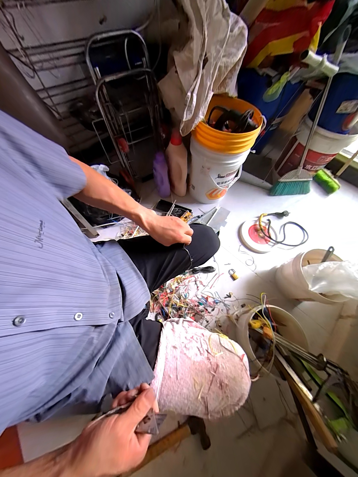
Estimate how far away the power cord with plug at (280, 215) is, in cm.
95.2
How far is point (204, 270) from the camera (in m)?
0.826
